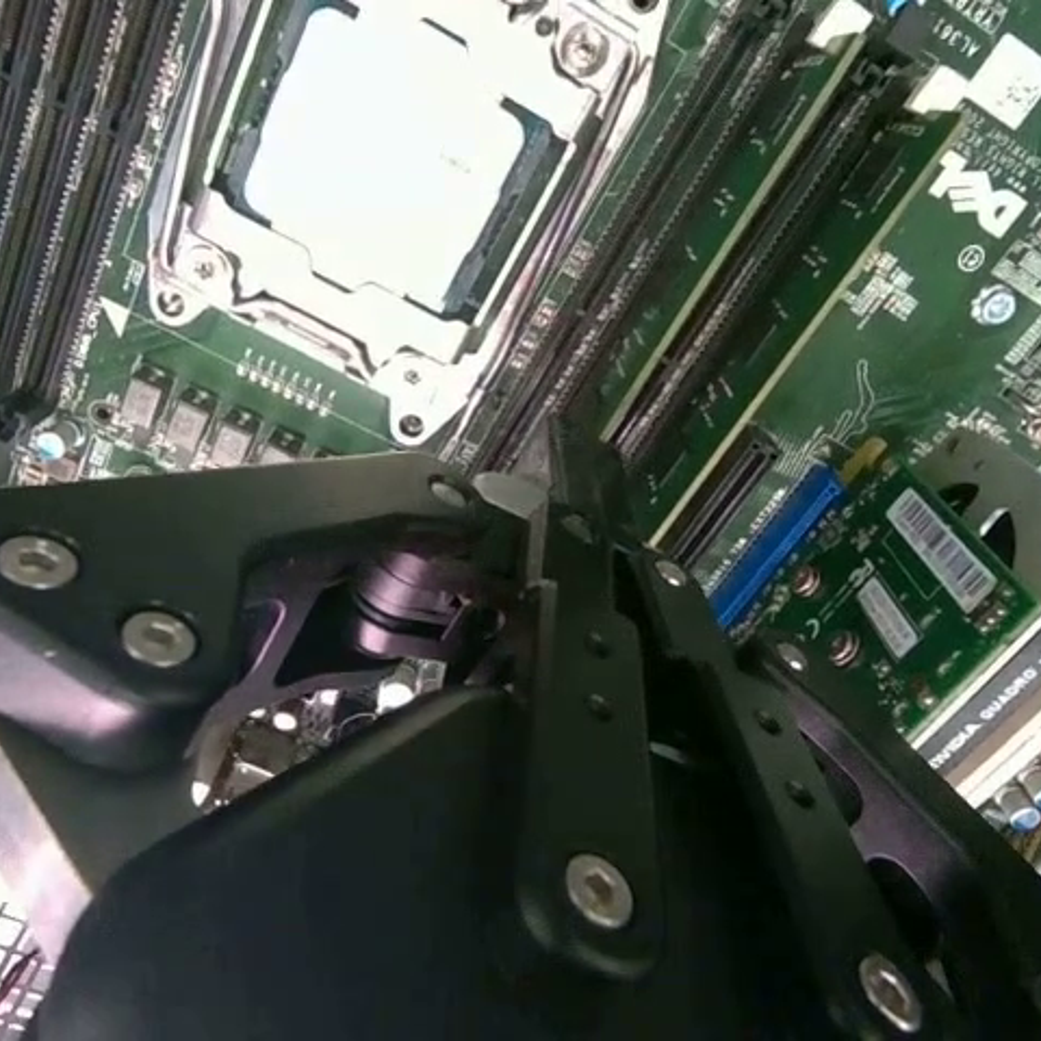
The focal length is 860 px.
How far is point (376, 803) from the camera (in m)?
0.071
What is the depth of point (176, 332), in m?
0.183
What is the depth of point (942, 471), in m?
0.163
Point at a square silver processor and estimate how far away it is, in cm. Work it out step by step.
Position in the image: (410, 152)
Opposite edges: (233, 70), (567, 241)
Size in the image = √((567 − 233)² + (241 − 70)²) = 375 px
Physical size ≈ 6.9 cm
Distance = focal length × physical size / size in the image = 860 × 6.9 / 375 = 15.8 cm
